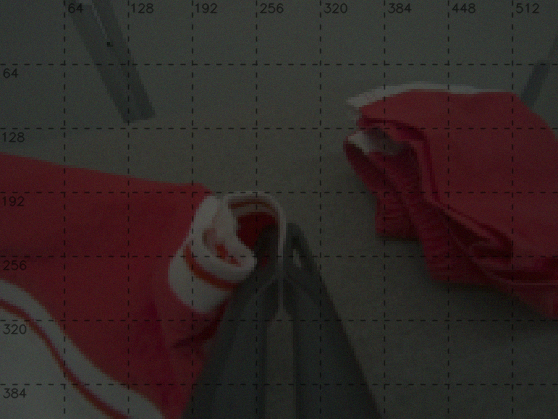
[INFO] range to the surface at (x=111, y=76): 55.7 cm
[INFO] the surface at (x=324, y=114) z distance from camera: 29.8 cm
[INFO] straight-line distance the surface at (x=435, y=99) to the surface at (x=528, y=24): 71.1 cm
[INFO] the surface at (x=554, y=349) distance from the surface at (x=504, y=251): 6.4 cm
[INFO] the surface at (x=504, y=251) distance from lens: 10.6 cm
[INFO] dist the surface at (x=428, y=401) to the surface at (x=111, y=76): 68.6 cm
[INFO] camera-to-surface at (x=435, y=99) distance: 18.1 cm
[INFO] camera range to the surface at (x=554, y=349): 12.5 cm
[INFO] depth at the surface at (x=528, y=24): 61.6 cm
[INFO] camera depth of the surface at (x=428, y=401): 11.7 cm
